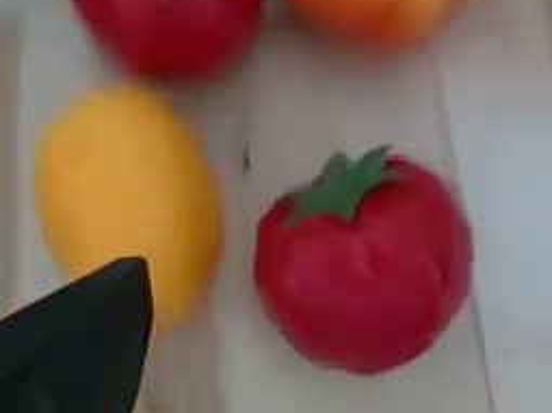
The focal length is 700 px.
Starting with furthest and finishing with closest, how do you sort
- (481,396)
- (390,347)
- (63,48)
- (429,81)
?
1. (63,48)
2. (429,81)
3. (481,396)
4. (390,347)

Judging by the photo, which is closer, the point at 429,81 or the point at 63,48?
the point at 429,81

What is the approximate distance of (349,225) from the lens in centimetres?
19.5

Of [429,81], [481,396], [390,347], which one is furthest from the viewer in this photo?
[429,81]

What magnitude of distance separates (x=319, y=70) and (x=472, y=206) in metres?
0.08

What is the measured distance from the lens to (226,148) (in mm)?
271

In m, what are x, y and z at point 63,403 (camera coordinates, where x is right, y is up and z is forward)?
(-0.023, -0.022, 0.080)

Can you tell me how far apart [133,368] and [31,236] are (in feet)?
0.63

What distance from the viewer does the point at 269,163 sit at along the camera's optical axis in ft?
0.88

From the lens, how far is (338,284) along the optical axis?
0.19m

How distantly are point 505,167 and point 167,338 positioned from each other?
0.14 meters

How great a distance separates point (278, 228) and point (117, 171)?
2.13 inches

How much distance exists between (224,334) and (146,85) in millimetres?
103

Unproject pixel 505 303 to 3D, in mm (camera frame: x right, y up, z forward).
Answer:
(82, -35, 245)

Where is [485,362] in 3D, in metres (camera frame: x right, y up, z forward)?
(0.074, -0.055, 0.243)

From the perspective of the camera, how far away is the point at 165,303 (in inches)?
8.86

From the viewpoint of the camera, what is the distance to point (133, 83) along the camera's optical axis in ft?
0.92

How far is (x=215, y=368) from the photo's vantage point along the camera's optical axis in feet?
0.84

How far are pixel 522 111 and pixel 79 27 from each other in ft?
0.59

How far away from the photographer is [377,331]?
195mm

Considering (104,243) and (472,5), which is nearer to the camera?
(104,243)

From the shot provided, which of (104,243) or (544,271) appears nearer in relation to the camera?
(104,243)

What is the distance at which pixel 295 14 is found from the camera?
0.28m
